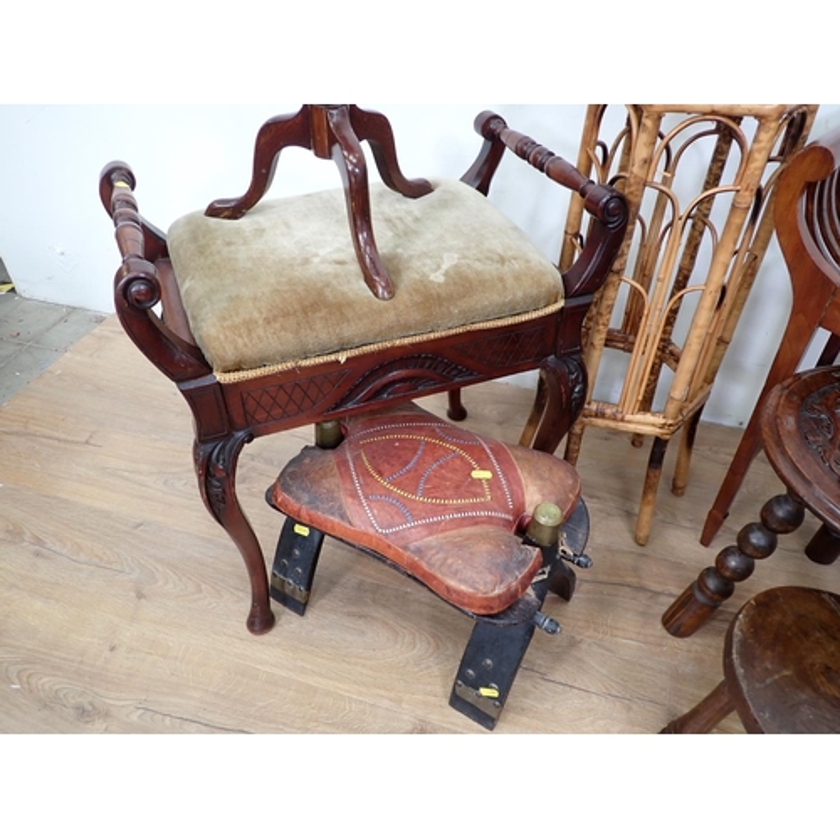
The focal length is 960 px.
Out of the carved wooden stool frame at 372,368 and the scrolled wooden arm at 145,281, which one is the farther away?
The carved wooden stool frame.
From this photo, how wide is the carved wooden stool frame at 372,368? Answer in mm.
604 mm.
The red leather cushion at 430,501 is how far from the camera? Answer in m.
1.205 m.
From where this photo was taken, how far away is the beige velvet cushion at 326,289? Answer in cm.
114.4 cm.
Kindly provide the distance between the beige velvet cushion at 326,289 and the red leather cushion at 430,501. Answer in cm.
29.3 cm.
